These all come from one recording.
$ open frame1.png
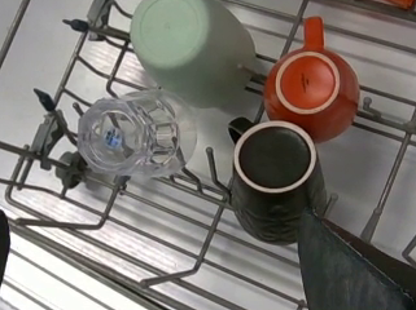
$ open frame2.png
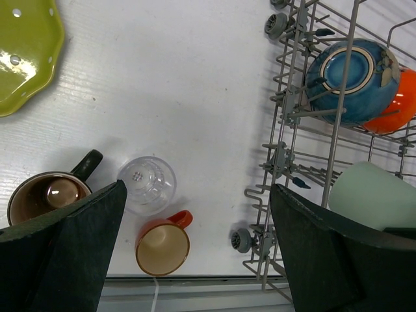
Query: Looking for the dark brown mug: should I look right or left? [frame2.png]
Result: Left
